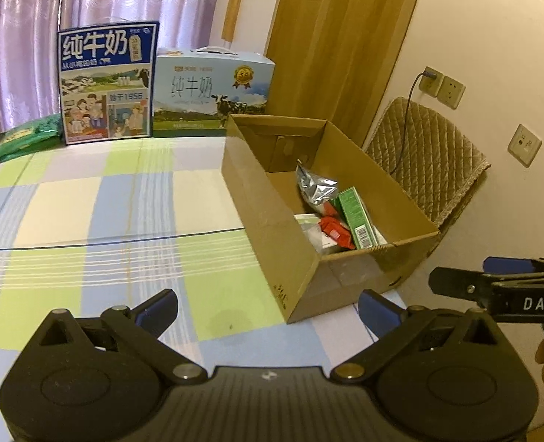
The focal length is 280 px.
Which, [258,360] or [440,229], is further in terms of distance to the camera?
[440,229]

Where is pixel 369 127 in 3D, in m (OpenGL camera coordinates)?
(0.389, 0.377, -1.018)

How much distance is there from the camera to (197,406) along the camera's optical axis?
4.7cm

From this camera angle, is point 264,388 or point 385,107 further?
point 385,107

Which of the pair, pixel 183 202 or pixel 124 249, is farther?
pixel 183 202

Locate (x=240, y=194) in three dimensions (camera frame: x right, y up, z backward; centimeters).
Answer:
(-5.1, 4.3, -44.3)

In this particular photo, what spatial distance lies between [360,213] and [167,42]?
1.366 metres

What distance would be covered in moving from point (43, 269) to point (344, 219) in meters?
0.464

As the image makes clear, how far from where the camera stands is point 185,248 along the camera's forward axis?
0.391 metres

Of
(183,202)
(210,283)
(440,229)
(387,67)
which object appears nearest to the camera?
(210,283)

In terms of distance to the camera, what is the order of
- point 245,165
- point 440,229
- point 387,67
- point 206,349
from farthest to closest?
point 387,67, point 440,229, point 245,165, point 206,349

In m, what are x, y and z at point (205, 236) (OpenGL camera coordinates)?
(-0.103, -0.024, -0.417)

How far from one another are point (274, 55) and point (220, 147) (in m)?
0.328

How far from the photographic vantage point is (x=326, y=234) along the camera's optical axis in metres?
0.402

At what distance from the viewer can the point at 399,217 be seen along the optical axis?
404 mm

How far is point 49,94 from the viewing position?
101.7 cm

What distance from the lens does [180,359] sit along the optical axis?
6.3cm

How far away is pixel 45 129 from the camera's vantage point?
17.84 inches

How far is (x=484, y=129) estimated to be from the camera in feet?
1.948

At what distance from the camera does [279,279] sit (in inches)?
13.26

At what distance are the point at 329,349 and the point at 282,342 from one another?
6.2 centimetres

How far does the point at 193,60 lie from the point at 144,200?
0.316m

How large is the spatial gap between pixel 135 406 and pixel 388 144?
0.973 m
